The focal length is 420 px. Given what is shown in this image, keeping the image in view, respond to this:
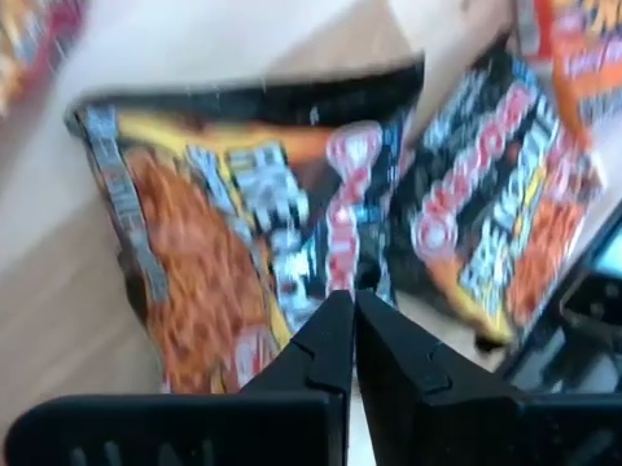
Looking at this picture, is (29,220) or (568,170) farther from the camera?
(568,170)

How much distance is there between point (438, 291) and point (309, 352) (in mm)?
148

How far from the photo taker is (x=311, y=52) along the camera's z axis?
0.605 feet

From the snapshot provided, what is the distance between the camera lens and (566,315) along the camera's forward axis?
0.895ft

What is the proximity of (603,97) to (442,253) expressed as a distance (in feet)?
0.454

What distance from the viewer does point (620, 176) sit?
0.318 m

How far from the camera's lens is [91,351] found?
6.14 inches

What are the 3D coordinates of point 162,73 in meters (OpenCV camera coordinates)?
(-0.055, -0.059, 0.156)

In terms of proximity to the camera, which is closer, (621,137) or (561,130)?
(561,130)

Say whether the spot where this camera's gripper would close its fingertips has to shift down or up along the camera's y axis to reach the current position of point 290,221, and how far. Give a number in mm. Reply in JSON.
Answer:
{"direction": "up", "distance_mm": 24}

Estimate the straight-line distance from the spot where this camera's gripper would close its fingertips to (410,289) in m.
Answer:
0.108

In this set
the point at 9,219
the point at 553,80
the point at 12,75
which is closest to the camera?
the point at 12,75

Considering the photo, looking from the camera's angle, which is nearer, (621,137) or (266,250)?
(266,250)

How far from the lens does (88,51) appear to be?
144 mm

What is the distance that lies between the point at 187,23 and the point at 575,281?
0.284 meters

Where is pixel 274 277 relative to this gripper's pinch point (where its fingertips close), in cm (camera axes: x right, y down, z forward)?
(-2.3, -0.6, 2.6)

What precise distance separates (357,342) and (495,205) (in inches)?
5.74

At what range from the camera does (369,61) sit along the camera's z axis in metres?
0.200

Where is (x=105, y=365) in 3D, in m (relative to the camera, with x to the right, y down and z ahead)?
(-0.078, 0.051, 0.159)

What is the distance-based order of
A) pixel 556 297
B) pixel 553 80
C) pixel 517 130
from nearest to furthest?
pixel 517 130 → pixel 553 80 → pixel 556 297

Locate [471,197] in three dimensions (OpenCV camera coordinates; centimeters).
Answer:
(7.7, -1.7, 20.2)

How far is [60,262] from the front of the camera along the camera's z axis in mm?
147

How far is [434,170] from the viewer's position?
0.200 meters

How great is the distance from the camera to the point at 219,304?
5.28 inches

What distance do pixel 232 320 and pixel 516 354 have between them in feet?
0.749

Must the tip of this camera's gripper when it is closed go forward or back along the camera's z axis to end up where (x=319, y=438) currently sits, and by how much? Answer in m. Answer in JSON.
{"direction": "back", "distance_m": 0.074}
